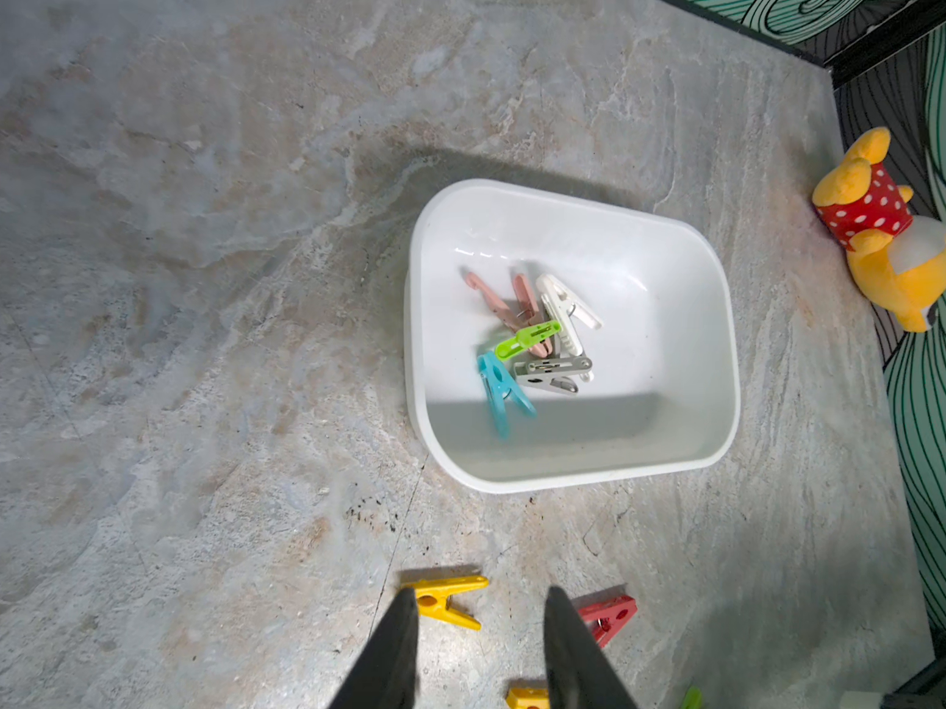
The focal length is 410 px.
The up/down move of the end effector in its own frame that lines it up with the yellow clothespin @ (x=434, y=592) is 13.9 cm down.
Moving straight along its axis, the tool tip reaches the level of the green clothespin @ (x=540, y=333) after 20.7 cm.
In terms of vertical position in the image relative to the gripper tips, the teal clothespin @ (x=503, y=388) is further up.
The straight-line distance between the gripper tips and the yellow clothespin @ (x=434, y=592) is 17.5 cm.
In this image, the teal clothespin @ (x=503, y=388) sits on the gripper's right.
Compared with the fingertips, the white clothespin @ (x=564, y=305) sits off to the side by 6.0 cm right.
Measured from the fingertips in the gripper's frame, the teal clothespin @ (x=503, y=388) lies 1.5 cm right, 5.3 cm down and 18.6 cm forward.
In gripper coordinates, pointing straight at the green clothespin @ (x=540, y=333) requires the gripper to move down.
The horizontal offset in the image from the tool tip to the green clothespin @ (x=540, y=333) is 4.1 cm right.
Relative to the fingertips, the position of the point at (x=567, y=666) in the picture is lower.
